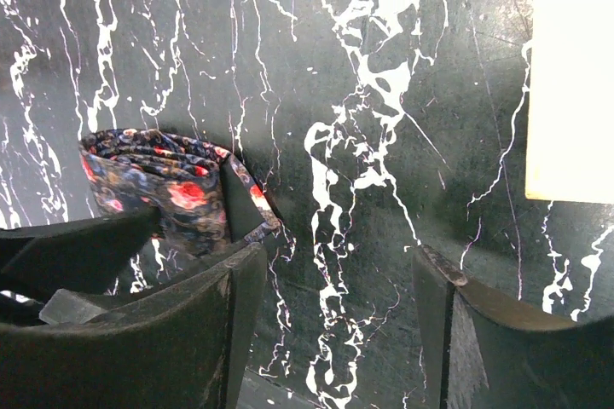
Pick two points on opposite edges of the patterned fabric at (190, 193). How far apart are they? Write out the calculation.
Real size ≈ 13.0 cm
Endpoints: (80, 142), (270, 231)
Size in pixels = √((270 − 80)² + (231 − 142)²) = 210 px
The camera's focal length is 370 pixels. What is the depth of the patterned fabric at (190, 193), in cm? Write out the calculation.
Depth = focal length × real size / size in pixels = 370 × 13.0 / 210 = 22.9 cm
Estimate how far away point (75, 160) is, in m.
0.330
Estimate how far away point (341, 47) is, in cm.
18.5
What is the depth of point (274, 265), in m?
0.256
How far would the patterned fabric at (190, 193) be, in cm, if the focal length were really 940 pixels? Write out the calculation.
Depth = focal length × real size / size in pixels = 940 × 13.0 / 210 = 58.2 cm
